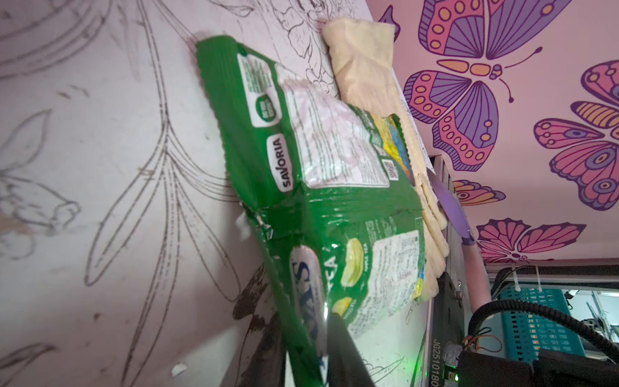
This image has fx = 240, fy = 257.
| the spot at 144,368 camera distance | 0.070 m |
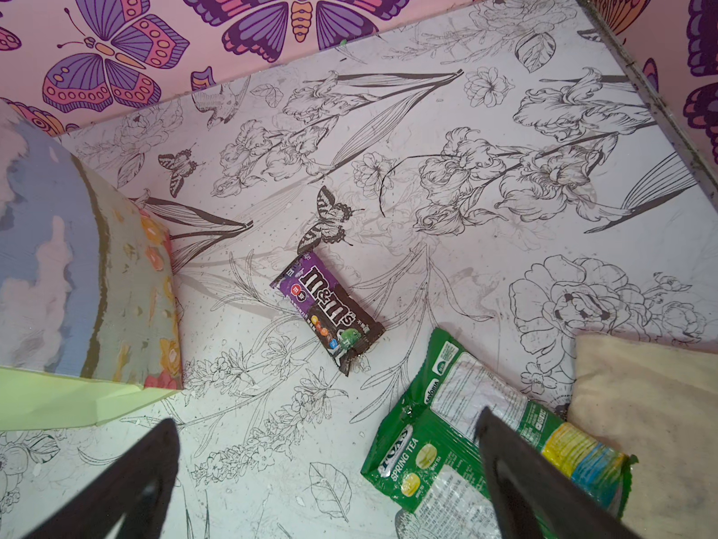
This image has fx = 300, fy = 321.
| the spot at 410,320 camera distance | 0.314 m |
